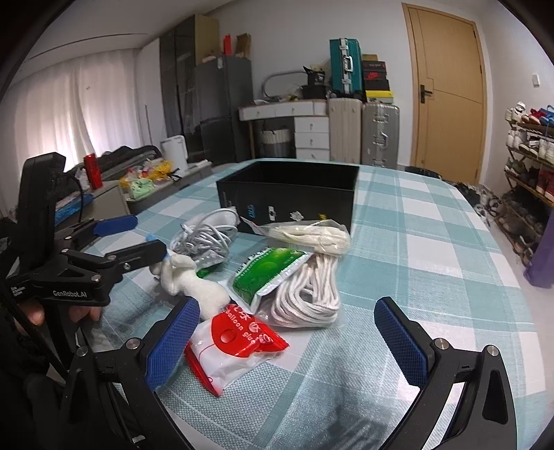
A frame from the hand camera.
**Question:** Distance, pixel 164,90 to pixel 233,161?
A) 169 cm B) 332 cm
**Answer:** A

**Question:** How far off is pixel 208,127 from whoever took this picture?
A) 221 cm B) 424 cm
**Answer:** A

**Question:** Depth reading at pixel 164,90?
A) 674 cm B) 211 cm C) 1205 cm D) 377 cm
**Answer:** B

